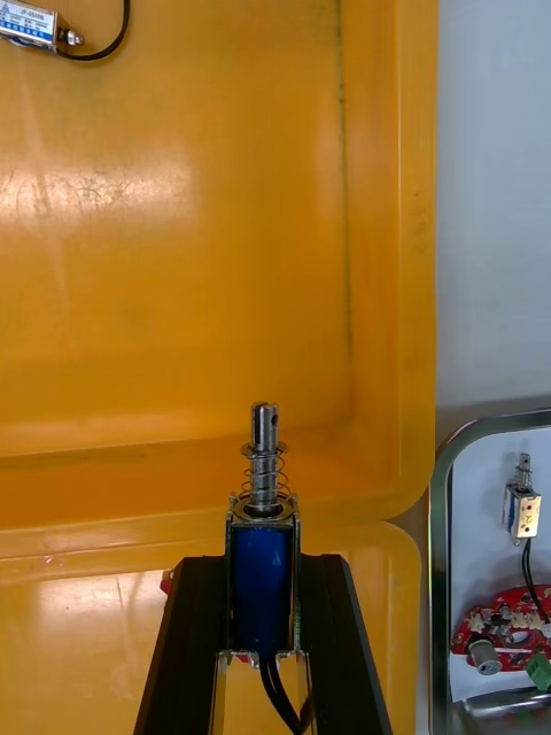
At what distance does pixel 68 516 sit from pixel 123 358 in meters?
0.085

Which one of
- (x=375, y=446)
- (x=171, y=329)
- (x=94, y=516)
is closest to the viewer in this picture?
(x=94, y=516)

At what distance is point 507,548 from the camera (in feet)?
0.960

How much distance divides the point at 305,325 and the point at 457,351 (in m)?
0.090

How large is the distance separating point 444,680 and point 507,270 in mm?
270

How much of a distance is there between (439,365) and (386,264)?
0.318ft

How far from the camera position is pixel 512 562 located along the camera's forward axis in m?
0.296

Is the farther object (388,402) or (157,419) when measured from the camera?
(157,419)

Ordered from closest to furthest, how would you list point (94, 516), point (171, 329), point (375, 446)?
point (94, 516) → point (375, 446) → point (171, 329)

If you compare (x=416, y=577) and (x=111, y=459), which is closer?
(x=416, y=577)

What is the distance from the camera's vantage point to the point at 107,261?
0.235m

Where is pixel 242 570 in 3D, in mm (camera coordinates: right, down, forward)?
(-5, 45, 94)

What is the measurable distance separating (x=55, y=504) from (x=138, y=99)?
20.0cm

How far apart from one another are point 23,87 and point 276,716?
1.372 feet

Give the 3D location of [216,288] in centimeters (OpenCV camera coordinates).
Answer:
(-2.6, -3.6, 24.2)

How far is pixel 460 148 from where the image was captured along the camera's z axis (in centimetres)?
23.2

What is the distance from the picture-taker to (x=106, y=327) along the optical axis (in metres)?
0.244

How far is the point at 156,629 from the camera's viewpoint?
29.5 centimetres

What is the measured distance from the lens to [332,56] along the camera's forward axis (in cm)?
21.7

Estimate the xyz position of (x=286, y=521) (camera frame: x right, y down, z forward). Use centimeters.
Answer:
(0.5, 3.5, 9.5)

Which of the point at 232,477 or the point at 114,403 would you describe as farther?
the point at 114,403

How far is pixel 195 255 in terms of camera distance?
23.7cm

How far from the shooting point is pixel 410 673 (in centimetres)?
23.2
